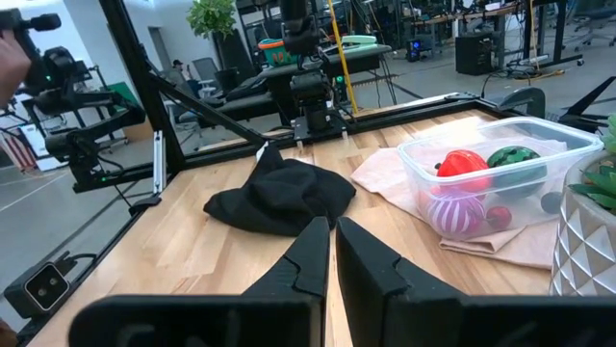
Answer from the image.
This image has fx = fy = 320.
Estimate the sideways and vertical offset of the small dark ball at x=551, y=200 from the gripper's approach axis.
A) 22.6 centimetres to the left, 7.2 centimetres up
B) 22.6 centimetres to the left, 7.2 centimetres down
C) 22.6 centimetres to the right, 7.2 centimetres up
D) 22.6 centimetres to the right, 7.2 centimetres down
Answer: D
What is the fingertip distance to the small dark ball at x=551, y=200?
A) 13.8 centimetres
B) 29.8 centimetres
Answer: B
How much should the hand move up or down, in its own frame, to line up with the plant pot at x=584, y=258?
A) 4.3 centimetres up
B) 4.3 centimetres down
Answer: B
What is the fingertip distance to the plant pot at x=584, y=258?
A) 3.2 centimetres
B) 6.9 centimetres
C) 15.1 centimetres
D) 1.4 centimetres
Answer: C
